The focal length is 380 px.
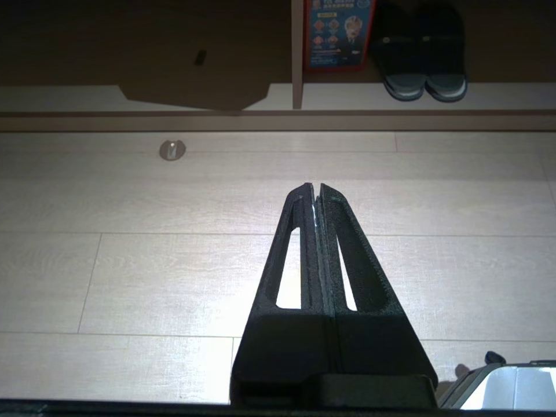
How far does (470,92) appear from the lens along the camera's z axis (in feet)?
2.565

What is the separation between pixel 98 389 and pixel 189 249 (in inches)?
11.02

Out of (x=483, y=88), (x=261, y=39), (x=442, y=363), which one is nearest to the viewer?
(x=442, y=363)

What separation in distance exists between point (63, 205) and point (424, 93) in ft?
2.586

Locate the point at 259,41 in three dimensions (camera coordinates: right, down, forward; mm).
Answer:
(-42, -382, 867)

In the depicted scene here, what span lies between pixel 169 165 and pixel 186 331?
1.166 feet

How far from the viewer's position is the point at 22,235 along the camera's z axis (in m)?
0.763

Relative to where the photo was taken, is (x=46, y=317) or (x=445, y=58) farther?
(x=445, y=58)

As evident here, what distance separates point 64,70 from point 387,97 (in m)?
0.717

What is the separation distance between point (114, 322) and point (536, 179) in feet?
2.884

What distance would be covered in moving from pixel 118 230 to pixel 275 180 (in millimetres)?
335

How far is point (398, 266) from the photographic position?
70.3 cm

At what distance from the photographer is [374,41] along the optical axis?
2.657 ft

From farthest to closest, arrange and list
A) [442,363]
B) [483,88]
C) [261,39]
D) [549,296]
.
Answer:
[261,39] > [483,88] > [549,296] > [442,363]

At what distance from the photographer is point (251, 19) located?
0.896 metres

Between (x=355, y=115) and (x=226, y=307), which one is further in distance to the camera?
(x=355, y=115)

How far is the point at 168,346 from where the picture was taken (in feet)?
2.146

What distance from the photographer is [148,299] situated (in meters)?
0.694

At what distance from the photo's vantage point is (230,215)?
76.3 centimetres

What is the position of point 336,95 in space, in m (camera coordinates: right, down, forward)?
(0.123, -0.237, 0.793)

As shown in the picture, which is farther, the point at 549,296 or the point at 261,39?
the point at 261,39

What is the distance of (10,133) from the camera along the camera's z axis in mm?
869

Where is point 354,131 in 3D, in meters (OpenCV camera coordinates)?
(0.169, -0.171, 0.833)
